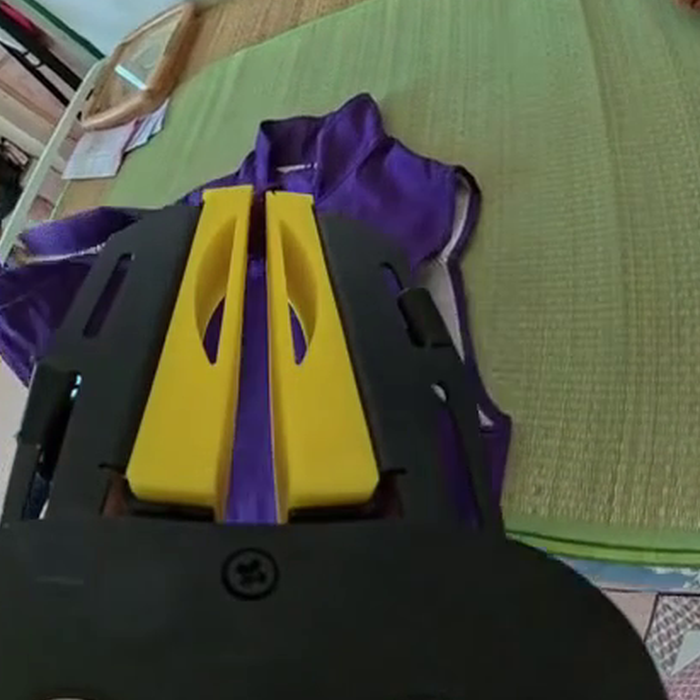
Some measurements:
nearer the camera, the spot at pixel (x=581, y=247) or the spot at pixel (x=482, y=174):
the spot at pixel (x=581, y=247)
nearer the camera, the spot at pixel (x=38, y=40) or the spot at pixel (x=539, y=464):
the spot at pixel (x=539, y=464)
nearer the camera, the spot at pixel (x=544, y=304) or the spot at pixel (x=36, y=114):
the spot at pixel (x=544, y=304)
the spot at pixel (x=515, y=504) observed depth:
18.1 inches
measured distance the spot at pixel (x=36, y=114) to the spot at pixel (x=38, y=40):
45.0 inches
